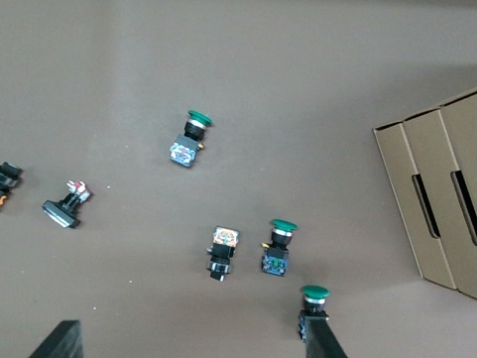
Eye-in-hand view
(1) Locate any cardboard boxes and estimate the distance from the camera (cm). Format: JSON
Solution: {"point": [469, 198], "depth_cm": 42}
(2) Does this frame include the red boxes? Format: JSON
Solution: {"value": false}
